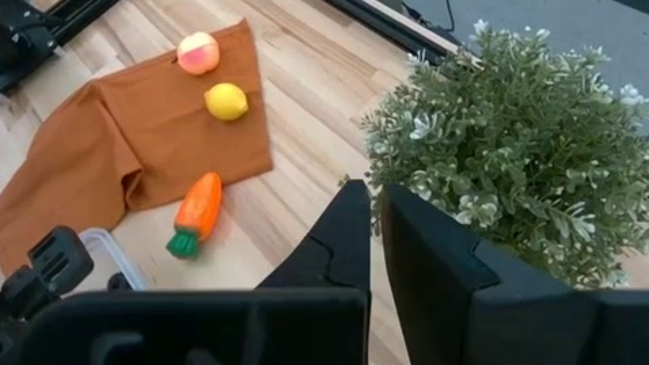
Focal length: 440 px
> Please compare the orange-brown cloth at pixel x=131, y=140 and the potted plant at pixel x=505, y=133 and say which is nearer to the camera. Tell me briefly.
The potted plant, I think.
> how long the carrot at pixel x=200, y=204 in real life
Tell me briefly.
I'd guess 4 in.
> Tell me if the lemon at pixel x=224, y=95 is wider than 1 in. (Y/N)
Y
